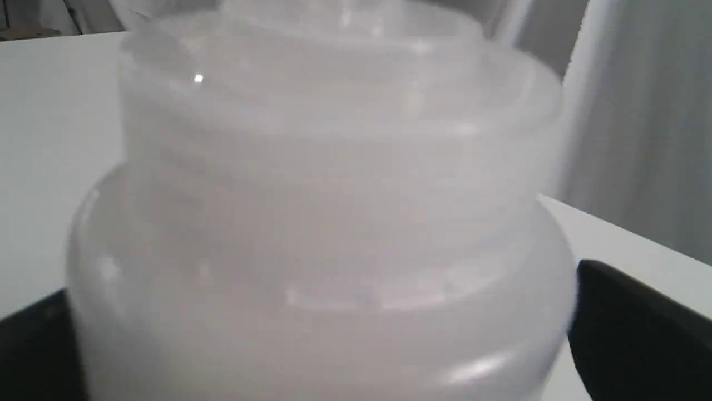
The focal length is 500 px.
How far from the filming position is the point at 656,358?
0.083m

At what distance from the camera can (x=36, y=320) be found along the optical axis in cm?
7.7

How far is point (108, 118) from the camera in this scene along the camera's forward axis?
427 millimetres

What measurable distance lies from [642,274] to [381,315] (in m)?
0.208

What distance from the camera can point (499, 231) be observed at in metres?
0.374

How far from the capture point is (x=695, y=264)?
378 millimetres

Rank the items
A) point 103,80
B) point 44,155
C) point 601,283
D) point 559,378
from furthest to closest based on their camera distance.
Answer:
1. point 103,80
2. point 44,155
3. point 559,378
4. point 601,283

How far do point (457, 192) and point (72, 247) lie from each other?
11.11 inches

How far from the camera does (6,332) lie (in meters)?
0.074

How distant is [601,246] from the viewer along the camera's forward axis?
0.379 metres

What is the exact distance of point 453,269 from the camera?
31.8cm

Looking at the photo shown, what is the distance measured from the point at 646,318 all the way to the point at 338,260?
231 millimetres

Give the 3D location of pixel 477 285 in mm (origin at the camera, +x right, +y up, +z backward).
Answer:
(73, -59, -305)

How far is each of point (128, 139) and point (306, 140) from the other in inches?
5.52

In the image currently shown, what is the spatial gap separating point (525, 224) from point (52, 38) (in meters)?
0.573

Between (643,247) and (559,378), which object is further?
(643,247)

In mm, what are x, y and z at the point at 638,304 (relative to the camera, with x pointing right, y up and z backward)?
(49, -20, -87)

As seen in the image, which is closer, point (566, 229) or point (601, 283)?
point (601, 283)

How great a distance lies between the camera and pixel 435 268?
0.316 meters

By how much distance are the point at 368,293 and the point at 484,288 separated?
0.246 feet

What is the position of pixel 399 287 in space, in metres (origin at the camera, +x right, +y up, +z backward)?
(0.024, -0.058, -0.291)

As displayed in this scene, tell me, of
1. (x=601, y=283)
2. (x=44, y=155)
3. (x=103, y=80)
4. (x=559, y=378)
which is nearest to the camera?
(x=601, y=283)

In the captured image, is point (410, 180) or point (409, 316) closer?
point (409, 316)
